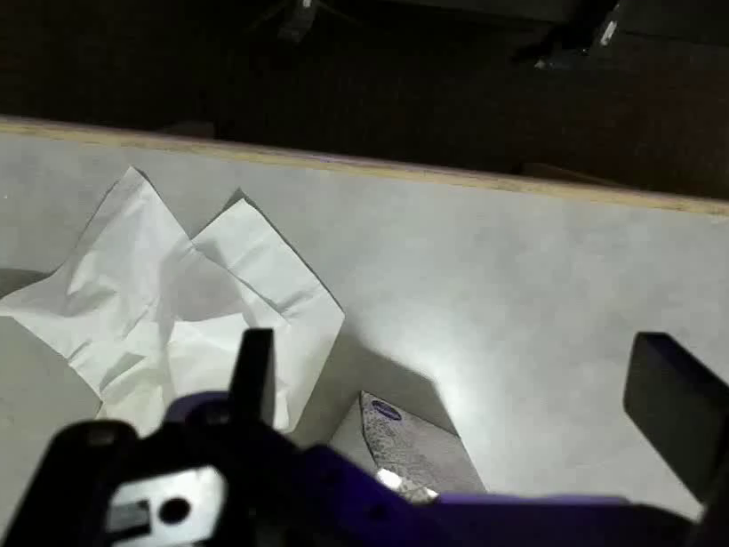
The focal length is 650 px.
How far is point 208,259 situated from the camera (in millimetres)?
557

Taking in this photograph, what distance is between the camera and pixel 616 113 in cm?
135.1

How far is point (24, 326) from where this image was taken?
0.562 metres

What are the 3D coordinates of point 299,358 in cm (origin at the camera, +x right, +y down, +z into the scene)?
(-5.9, 7.7, 58.7)

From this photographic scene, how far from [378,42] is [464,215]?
810 mm

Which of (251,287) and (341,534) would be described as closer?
(341,534)

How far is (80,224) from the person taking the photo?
54.5 cm

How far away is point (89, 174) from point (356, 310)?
0.837 feet

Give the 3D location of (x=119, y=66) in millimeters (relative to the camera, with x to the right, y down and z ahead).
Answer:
(-472, -399, 1240)

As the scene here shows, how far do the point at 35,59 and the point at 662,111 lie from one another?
4.081 feet

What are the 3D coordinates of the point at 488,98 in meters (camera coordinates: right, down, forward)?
(0.246, -0.350, 1.319)

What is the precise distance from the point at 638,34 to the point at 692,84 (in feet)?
2.952

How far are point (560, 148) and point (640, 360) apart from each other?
1.275m

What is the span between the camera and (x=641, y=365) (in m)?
0.158

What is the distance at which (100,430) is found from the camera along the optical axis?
0.105 m

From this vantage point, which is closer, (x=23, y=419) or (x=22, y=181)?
(x=22, y=181)

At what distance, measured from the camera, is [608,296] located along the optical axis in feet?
1.978

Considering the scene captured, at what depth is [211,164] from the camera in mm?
540

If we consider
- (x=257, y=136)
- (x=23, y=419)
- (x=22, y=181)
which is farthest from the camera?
(x=257, y=136)

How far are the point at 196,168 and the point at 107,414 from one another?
23.3cm

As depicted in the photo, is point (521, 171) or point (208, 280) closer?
point (208, 280)

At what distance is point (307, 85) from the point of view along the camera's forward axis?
1.280 meters

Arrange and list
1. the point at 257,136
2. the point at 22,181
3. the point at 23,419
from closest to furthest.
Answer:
1. the point at 22,181
2. the point at 23,419
3. the point at 257,136
